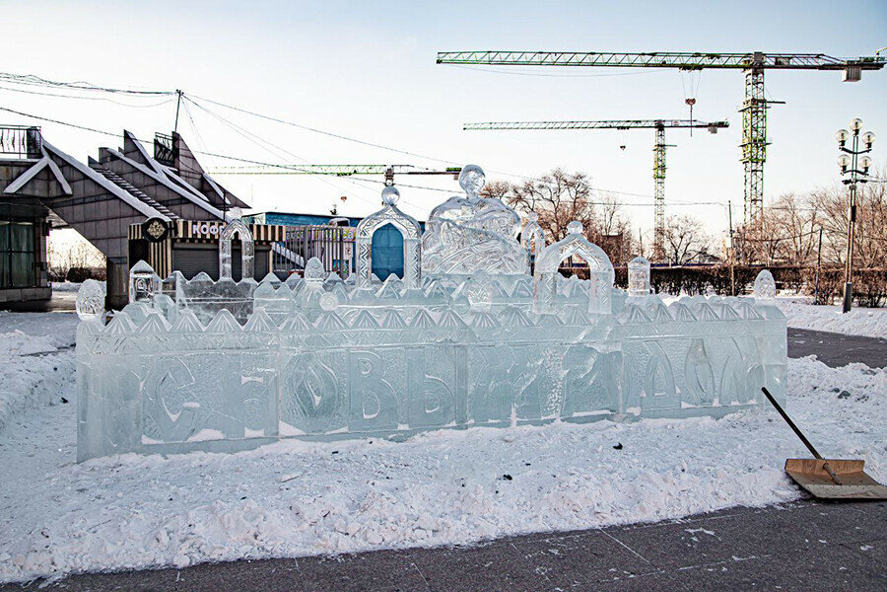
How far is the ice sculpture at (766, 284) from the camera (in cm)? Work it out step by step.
Opposite edges: (764, 269), (764, 299)
True size ≈ 31.3 cm
Size in pixels = 299 - 269 = 30 px
Focal length ≈ 620 px
Distance = focal length · true size / size in pixels = 620 · 31.3 / 30 = 646.9 cm
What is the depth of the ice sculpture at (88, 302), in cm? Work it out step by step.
Opposite edges: (90, 279), (90, 320)
True size ≈ 33.2 cm
Size in pixels = 320 - 279 = 41 px
Distance = focal length · true size / size in pixels = 620 · 33.2 / 41 = 502.0 cm
